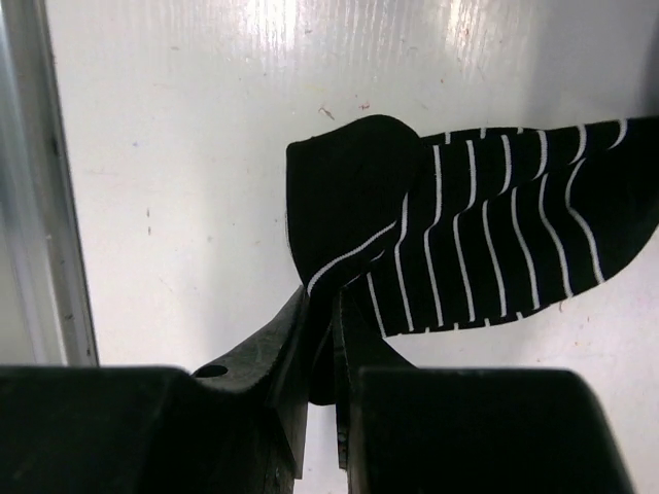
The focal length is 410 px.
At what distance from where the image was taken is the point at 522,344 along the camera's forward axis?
0.593ft

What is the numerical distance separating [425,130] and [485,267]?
58 mm

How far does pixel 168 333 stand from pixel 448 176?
148 millimetres

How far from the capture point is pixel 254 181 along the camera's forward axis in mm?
167

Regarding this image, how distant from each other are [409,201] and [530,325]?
8.3cm

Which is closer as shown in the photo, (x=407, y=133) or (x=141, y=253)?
(x=407, y=133)

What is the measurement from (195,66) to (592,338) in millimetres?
201

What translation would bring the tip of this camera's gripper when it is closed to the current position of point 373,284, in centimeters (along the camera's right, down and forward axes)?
(1.9, -0.3, 1.0)

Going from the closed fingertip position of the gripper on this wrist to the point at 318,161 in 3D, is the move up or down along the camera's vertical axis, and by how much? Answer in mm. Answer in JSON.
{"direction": "up", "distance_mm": 48}

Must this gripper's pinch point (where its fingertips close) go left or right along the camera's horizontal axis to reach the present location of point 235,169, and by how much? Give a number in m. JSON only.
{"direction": "left", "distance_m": 0.037}

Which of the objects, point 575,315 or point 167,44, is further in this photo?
point 575,315

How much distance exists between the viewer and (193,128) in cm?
16.2

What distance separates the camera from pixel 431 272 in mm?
161

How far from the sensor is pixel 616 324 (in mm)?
174

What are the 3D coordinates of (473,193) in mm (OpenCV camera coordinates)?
(51, -19, 152)

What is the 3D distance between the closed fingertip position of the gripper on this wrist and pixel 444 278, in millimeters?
49

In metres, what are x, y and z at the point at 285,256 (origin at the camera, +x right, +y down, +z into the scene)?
(-0.023, 0.005, 0.177)

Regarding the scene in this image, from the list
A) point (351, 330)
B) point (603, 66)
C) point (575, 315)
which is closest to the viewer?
point (351, 330)

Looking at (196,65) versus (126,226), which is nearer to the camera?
(196,65)

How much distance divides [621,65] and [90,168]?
0.211m

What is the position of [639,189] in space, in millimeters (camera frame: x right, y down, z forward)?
(109, -20, 144)

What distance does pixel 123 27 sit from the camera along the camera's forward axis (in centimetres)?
15.2

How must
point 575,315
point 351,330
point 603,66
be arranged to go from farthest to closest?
point 575,315, point 603,66, point 351,330

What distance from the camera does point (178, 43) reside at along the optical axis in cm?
15.2

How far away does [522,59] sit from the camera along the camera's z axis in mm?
144

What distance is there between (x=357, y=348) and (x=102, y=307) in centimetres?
15.8

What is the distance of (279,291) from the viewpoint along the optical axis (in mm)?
183
